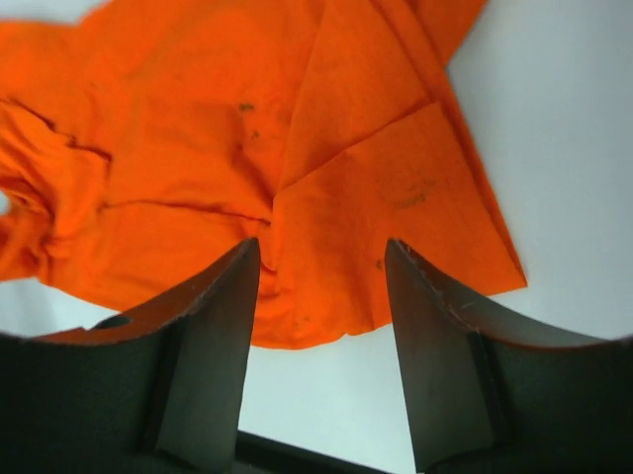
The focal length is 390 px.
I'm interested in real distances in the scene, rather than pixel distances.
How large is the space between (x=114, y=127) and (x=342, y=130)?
25.3 cm

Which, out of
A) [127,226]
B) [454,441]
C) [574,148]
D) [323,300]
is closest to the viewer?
[454,441]

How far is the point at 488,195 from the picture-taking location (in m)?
0.224

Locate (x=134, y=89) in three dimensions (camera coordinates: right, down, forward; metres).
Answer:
(-0.175, -0.137, 0.346)

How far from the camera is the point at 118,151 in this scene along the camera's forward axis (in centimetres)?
37.2

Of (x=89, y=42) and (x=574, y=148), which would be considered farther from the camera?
(x=89, y=42)

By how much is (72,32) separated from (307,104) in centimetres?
30.8

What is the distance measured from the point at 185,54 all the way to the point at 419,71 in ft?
0.679

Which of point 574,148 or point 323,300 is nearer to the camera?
point 574,148

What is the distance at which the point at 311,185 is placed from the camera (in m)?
0.271

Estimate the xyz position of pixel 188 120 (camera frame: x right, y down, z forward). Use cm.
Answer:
(-11.4, -10.0, 32.5)

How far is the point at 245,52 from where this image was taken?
28.8cm

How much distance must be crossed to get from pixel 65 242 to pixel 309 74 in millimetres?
351

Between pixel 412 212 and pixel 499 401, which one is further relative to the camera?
pixel 412 212

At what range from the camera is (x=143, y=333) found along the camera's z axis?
0.063 meters

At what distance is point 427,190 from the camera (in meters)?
0.236

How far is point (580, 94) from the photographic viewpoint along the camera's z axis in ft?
0.644

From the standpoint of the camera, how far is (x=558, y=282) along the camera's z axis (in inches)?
8.42

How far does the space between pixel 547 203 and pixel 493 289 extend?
6.2cm

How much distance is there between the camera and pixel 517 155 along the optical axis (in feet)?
0.705

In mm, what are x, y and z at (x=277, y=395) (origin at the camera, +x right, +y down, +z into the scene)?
(-34, 149, 326)

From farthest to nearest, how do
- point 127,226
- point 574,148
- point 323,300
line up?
1. point 127,226
2. point 323,300
3. point 574,148

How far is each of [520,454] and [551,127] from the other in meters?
0.206
